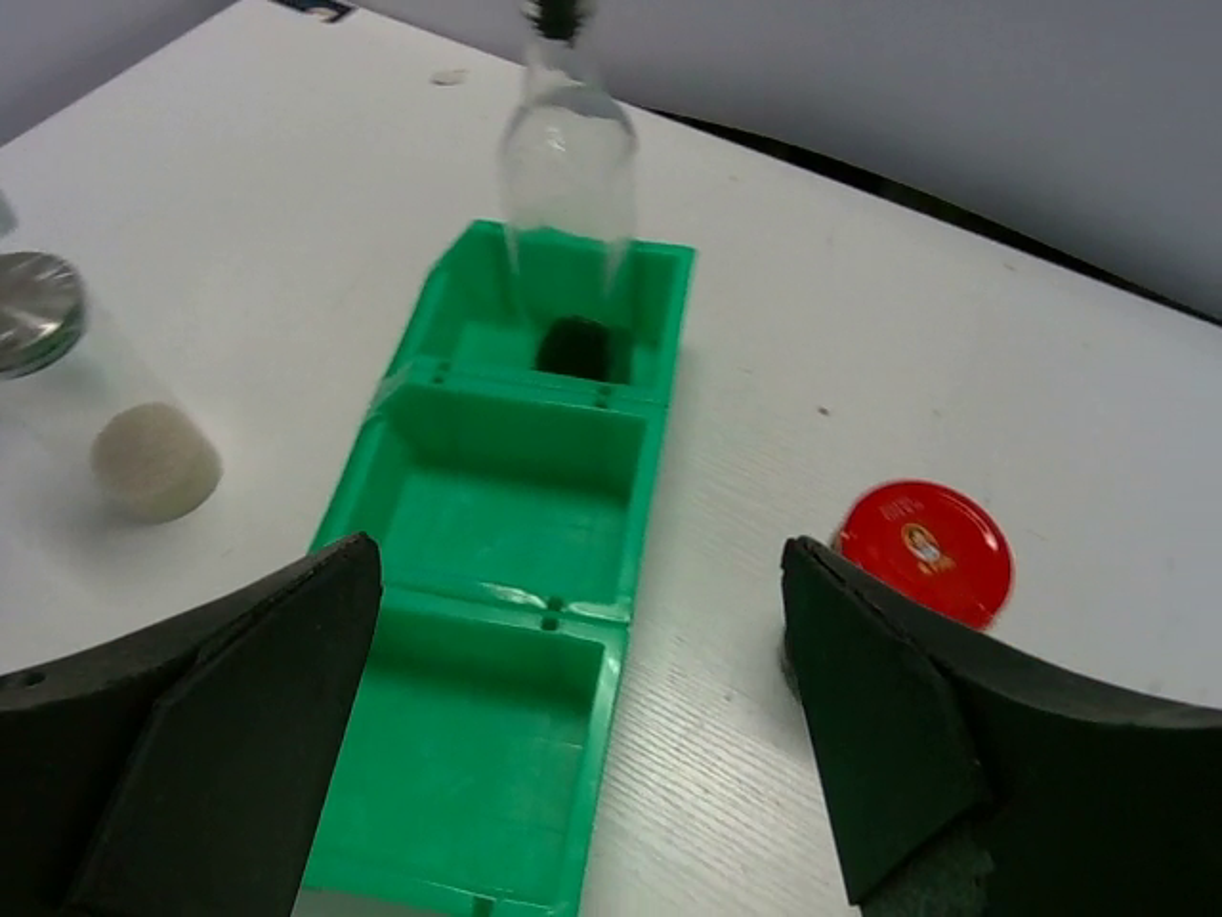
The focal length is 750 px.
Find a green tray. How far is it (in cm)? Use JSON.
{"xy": [499, 478], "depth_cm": 45.8}
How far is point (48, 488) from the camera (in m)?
0.458
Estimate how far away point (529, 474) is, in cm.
45.5
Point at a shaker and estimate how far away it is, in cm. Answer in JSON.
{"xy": [79, 386], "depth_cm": 35.0}
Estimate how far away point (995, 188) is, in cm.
58.4
